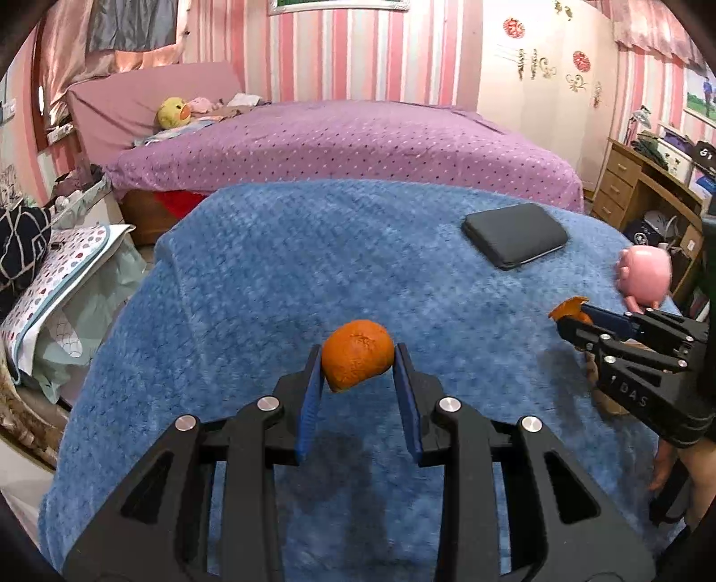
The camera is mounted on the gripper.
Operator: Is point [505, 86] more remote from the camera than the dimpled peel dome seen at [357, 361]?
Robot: yes
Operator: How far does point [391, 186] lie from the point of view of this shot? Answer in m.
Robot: About 0.34 m.
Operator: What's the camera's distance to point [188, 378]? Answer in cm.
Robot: Somewhere near 15 cm.
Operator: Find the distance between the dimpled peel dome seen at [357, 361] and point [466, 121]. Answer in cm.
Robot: About 164 cm apart.
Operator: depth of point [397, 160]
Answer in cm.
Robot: Around 81 cm.
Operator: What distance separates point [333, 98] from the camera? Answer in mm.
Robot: 2253 mm.
